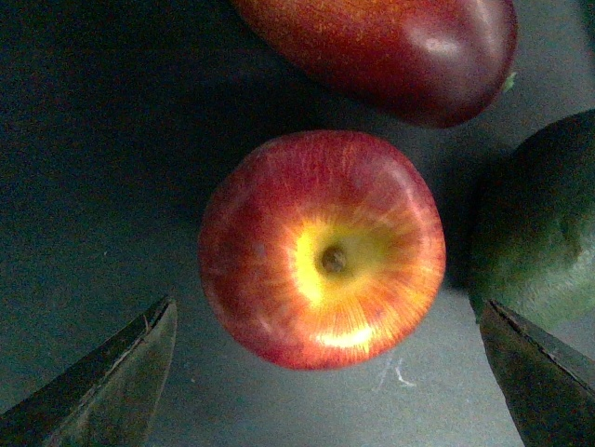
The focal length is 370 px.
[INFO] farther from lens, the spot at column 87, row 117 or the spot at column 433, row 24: The spot at column 87, row 117.
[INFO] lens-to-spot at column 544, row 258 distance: 13.0 cm.
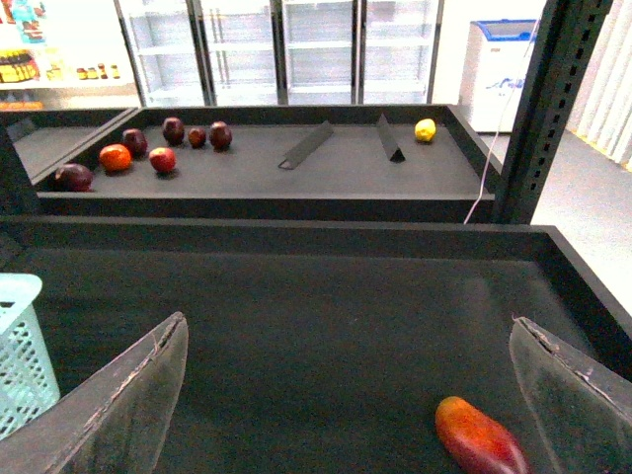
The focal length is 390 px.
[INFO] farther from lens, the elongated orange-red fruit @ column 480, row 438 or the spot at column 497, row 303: The spot at column 497, row 303.
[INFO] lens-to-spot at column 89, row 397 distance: 7.1 cm.
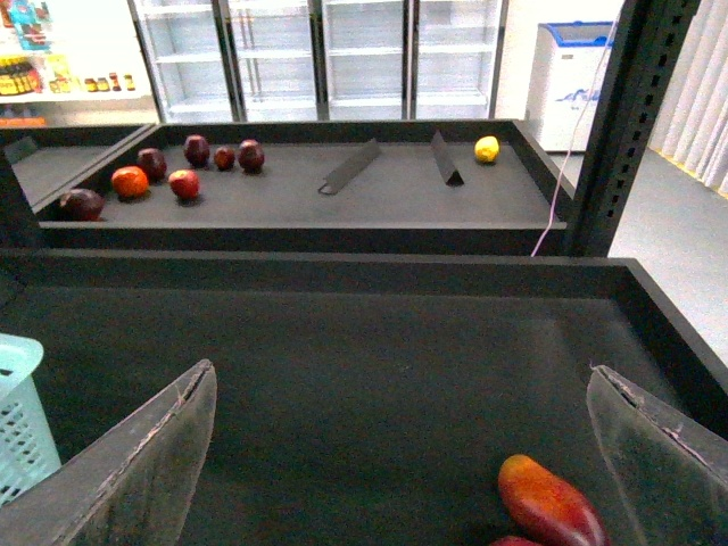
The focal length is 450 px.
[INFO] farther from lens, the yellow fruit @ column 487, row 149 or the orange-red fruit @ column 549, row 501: The yellow fruit.
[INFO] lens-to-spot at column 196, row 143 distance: 133.2 cm.
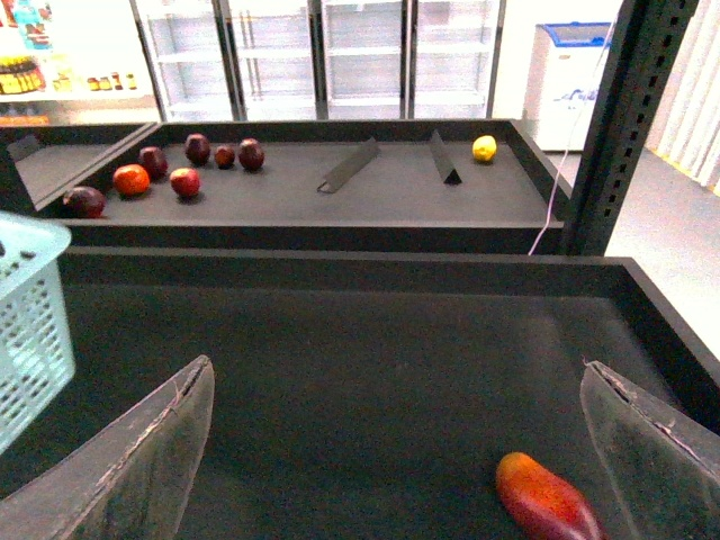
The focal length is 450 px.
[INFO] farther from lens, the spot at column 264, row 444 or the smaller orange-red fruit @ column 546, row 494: The spot at column 264, row 444.
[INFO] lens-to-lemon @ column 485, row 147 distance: 129.9 cm.
